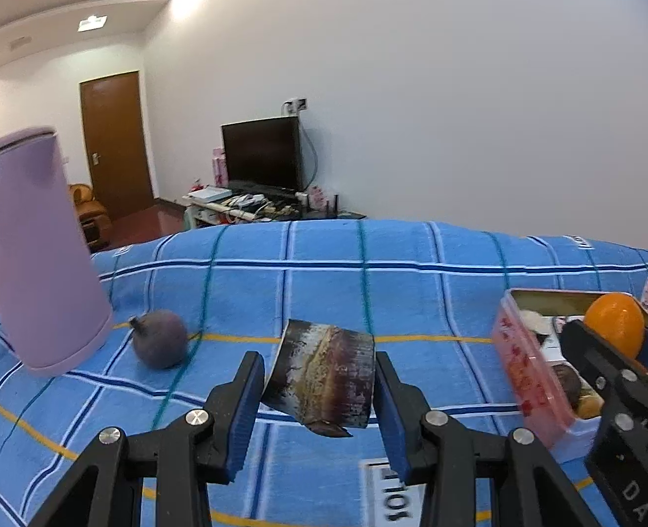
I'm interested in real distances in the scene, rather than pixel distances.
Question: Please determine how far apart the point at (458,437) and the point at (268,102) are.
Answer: ~2.114 m

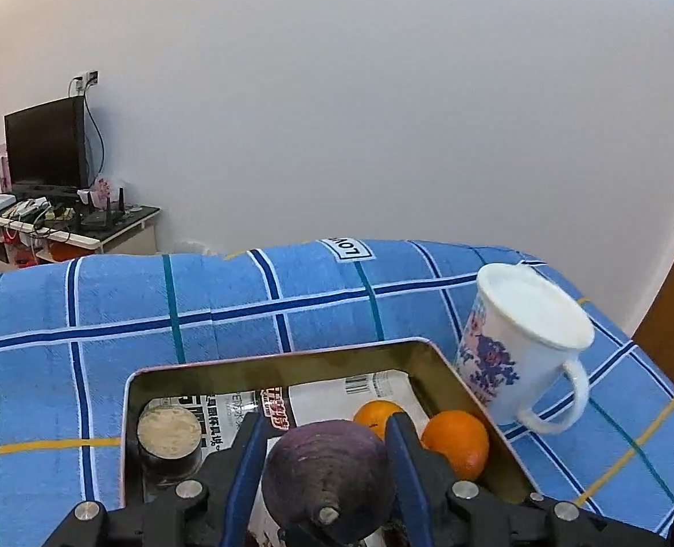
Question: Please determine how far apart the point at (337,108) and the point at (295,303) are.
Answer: ~0.991 m

